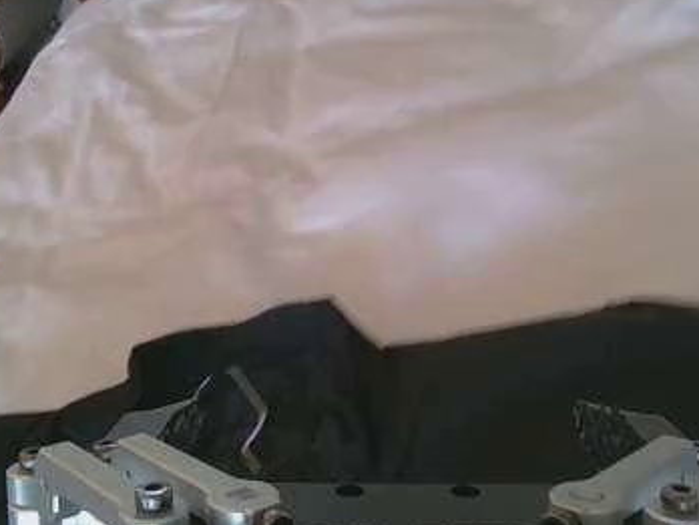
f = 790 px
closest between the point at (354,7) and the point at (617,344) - the point at (617,344)
